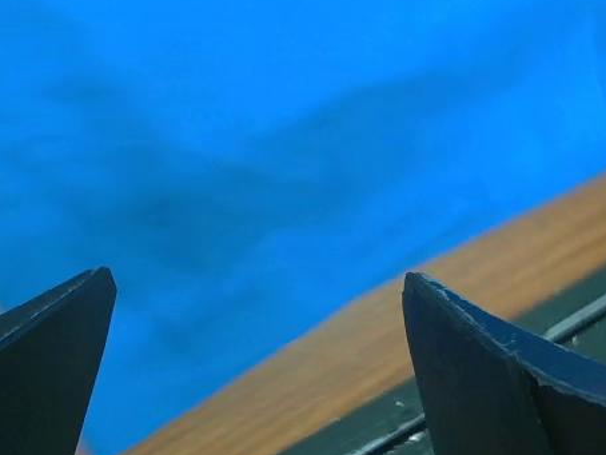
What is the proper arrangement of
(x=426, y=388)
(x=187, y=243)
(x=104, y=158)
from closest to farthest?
(x=426, y=388) < (x=104, y=158) < (x=187, y=243)

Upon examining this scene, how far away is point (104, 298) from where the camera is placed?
0.464ft

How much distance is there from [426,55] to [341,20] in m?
0.050

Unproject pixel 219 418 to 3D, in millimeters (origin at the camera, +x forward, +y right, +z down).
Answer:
(298, -47, 108)

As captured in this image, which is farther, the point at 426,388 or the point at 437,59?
the point at 437,59

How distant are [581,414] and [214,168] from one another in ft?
0.642

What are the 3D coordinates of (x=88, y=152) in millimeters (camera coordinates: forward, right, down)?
(217, -92, -32)

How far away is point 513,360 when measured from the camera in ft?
0.283

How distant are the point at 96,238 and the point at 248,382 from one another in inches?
4.93

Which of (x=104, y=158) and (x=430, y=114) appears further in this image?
(x=430, y=114)

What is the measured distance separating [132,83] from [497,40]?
0.192 metres

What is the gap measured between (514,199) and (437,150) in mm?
72

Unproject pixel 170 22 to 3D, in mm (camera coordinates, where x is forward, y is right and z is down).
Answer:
(212, -56, -87)

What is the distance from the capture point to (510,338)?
0.319 ft

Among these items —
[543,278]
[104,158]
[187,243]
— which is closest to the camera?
[104,158]

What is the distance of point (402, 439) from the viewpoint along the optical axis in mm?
343

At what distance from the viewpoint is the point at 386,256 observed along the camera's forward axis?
301 millimetres

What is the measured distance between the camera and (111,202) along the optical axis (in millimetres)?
228

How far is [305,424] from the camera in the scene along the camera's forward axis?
0.317 metres

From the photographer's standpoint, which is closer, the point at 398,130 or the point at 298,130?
the point at 298,130

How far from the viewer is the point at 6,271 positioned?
227 millimetres

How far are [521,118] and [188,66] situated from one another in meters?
0.205

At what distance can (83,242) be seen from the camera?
23.0 centimetres
